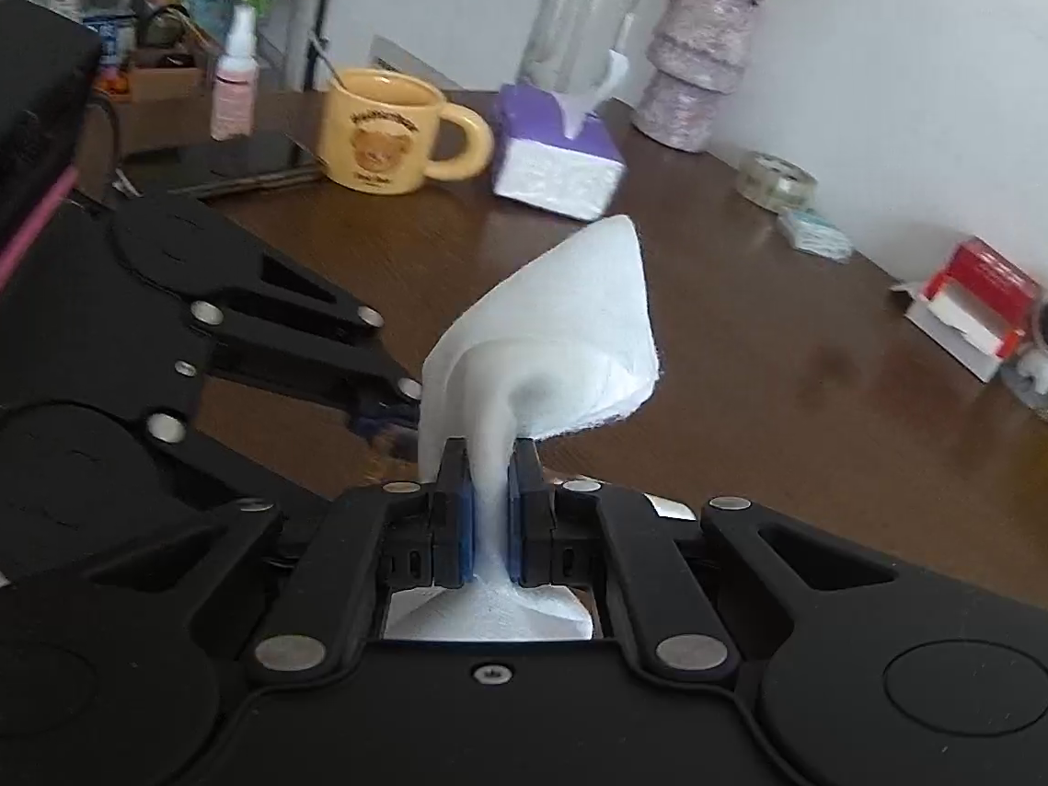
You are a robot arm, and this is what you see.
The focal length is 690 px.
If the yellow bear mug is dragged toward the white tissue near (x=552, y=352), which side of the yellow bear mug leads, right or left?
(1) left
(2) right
(2) right
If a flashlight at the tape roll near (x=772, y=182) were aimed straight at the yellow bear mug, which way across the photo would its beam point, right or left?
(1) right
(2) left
(2) left
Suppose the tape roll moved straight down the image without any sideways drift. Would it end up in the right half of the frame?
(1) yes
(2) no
(1) yes
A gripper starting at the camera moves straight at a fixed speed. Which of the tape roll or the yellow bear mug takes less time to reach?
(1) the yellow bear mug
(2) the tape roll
(1) the yellow bear mug
